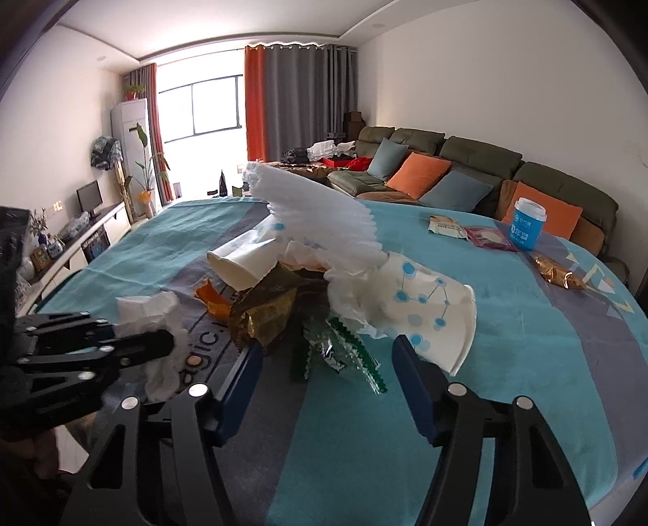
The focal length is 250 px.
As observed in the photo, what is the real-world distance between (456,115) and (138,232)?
2.284 meters

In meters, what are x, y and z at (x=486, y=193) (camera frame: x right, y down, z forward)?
(0.944, -0.519, 1.188)

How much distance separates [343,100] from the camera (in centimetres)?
303.6

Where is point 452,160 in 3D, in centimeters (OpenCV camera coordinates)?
(92.9, -89.2, 151.8)

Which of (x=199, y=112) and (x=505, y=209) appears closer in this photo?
(x=505, y=209)

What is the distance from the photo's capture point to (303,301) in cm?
16.5

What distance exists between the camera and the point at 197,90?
2.803 meters

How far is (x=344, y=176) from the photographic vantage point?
6.656 feet

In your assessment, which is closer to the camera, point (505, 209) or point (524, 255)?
point (524, 255)

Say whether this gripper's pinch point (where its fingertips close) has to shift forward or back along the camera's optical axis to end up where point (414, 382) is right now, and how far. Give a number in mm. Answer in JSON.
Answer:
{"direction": "back", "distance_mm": 47}

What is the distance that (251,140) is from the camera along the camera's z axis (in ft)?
10.024

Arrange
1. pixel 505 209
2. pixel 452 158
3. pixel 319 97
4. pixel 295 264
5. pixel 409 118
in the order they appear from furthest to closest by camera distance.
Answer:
1. pixel 319 97
2. pixel 409 118
3. pixel 452 158
4. pixel 505 209
5. pixel 295 264

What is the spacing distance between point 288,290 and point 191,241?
218mm

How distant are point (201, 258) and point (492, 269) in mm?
339

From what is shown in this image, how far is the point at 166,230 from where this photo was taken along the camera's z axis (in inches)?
12.82

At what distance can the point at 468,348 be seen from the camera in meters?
0.126

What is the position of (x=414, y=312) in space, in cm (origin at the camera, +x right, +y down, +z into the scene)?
(5.4, 1.9, 14.4)

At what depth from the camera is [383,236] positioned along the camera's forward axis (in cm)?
30.9

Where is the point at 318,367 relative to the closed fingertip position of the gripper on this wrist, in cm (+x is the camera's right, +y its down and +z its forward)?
(-0.6, 1.8, 2.1)

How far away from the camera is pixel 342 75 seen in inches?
109.68

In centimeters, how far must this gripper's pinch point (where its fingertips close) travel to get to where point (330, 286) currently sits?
4.3

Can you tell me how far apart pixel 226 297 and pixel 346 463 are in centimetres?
16.0

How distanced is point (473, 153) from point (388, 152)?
32.77 inches

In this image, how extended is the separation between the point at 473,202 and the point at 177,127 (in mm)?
4331

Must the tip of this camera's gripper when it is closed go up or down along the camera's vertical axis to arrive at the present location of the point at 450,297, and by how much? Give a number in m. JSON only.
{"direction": "up", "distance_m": 0.025}

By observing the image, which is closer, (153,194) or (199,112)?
(153,194)

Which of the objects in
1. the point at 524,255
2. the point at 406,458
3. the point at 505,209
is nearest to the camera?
the point at 406,458
